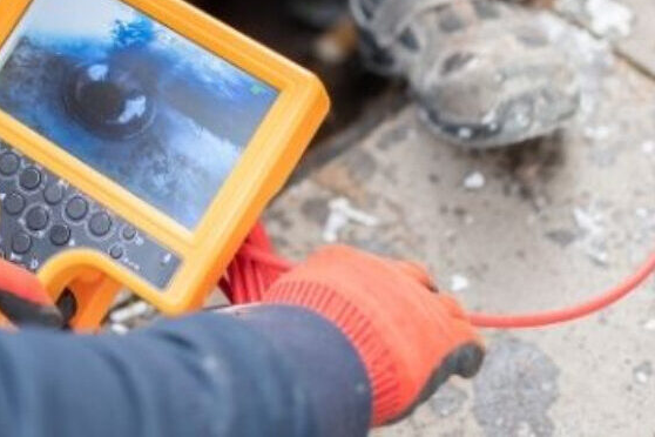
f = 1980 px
Q: Compare the depth of the work boot and the yellow handheld monitor. Which is farther?
[1] the work boot
[2] the yellow handheld monitor
A: [1] the work boot
Q: The glove cuff seen at 356,336 and the orange plastic casing seen at 149,220: distance?
[1] 6.0 inches
[2] 3.7 inches
A: [1] 6.0 inches
Q: what length is the glove cuff seen at 356,336
[1] 2.0 inches
[2] 1.0 inches
[3] 3.8 inches
A: [3] 3.8 inches
Q: For this image, determine the depth of the glove cuff seen at 356,336.
[1] 249.1 inches
[2] 78.9 inches
[3] 140.2 inches
[4] 44.4 inches
A: [4] 44.4 inches
